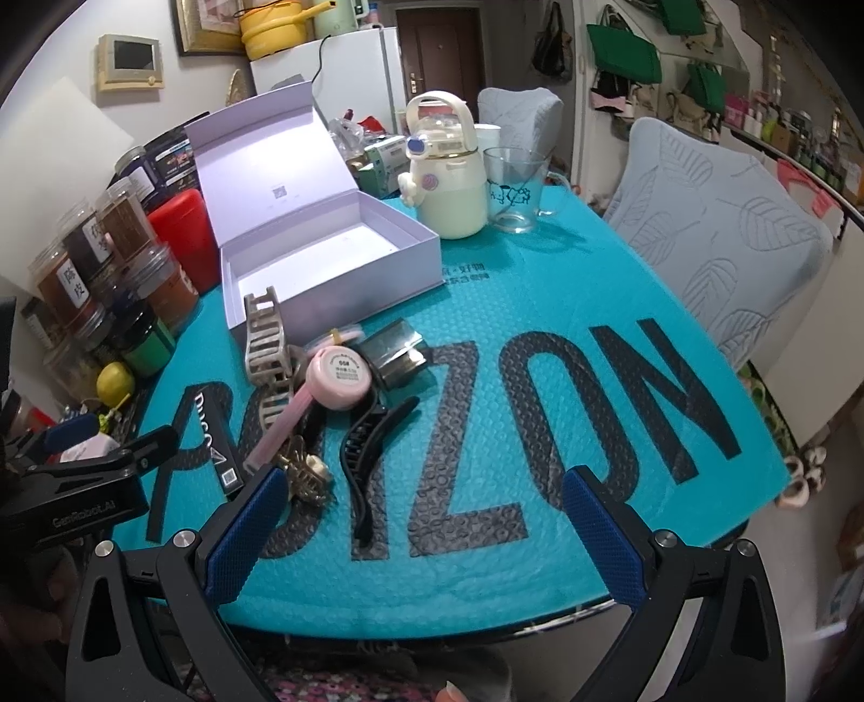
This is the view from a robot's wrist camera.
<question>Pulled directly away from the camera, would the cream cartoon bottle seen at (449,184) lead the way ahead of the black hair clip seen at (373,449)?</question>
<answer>yes</answer>
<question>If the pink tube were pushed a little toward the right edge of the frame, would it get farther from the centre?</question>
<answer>no</answer>
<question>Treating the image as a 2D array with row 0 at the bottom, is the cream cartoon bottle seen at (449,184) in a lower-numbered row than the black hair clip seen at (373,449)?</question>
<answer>no</answer>
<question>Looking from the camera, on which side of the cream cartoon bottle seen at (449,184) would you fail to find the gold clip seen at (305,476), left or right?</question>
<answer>right</answer>
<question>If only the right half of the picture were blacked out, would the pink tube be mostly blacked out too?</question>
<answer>no</answer>
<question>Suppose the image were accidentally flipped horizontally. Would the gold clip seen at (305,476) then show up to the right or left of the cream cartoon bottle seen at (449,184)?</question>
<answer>right</answer>
